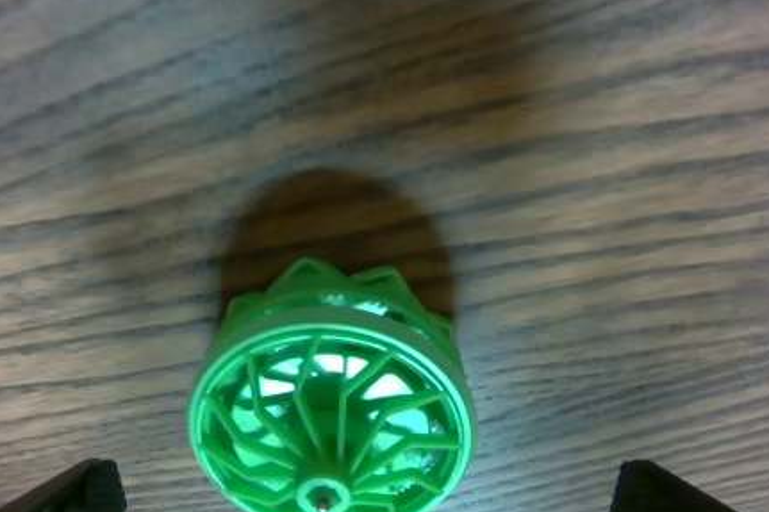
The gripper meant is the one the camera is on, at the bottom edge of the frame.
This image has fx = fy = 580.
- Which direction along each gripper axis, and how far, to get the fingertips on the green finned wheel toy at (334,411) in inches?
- 0.2 inches to the left, 0.5 inches up, 0.2 inches forward.
